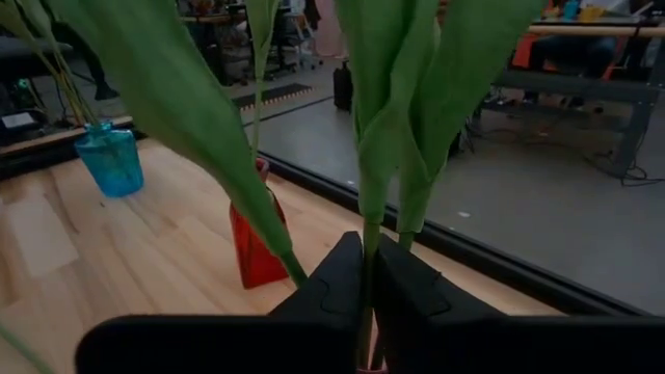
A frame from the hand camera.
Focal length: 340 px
**If the broad green leaf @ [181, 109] and the blue vase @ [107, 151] were slid sideways until both sat on one line of sight from the camera, which would block the view of the other, the broad green leaf or the blue vase?
A. the broad green leaf B. the blue vase**
A. the broad green leaf

**Does the blue vase fail to be nearer the lens than the broad green leaf?
A. yes B. no**
A. yes

